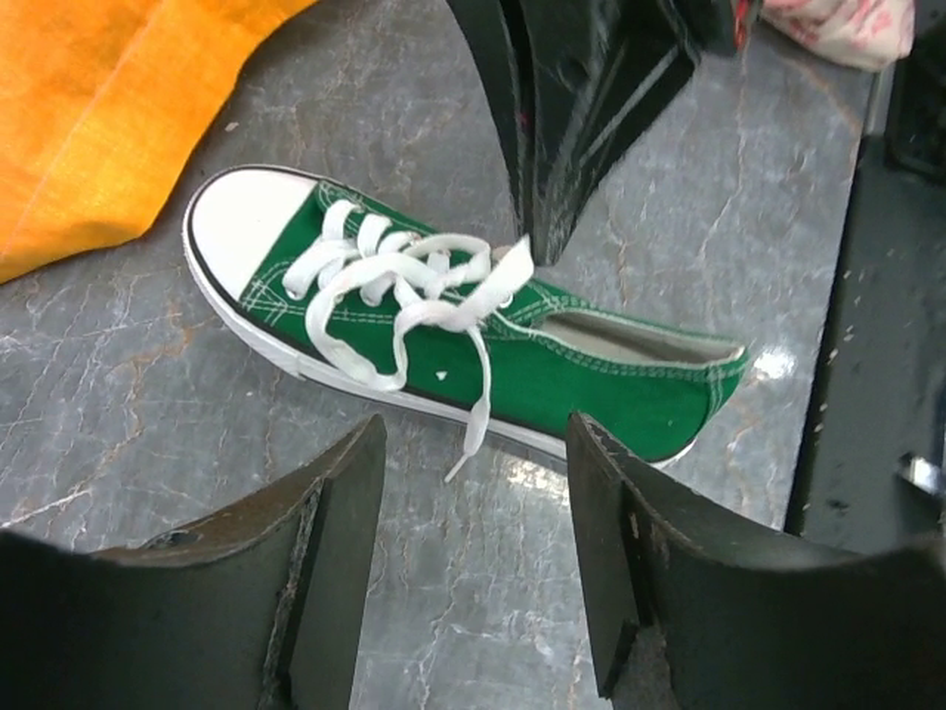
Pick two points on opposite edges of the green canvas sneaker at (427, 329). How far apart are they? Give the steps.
True size ≈ 24.7 cm
Endpoints: (187, 213), (680, 452)
Size in pixels = √((680 − 187)² + (452 − 213)²) = 548 px
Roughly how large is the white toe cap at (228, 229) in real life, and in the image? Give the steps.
True size ≈ 5.5 cm
Endpoints: (205, 264), (270, 169)
Size in pixels = √((270 − 205)² + (264 − 169)²) = 115 px
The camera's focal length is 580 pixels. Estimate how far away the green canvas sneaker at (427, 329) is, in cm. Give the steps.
Distance from the camera = focal length × true size / size in pixels = 580 × 24.7 / 548 = 26.1 cm
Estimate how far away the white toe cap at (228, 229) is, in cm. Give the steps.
Distance from the camera = focal length × true size / size in pixels = 580 × 5.5 / 115 = 27.7 cm
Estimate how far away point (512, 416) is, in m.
0.247
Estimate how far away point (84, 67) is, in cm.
26.4
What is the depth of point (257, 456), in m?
0.262
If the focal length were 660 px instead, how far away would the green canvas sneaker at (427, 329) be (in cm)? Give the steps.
Distance from the camera = focal length × true size / size in pixels = 660 × 24.7 / 548 = 29.7 cm
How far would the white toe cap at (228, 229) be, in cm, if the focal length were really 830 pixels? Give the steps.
Distance from the camera = focal length × true size / size in pixels = 830 × 5.5 / 115 = 39.7 cm
